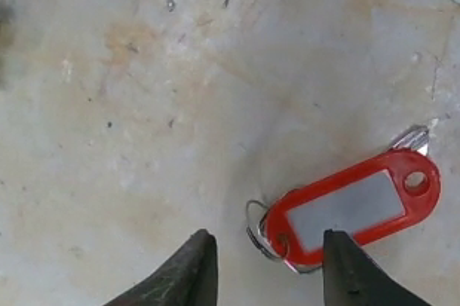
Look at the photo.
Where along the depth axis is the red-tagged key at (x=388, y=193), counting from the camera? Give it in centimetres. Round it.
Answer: 16 centimetres
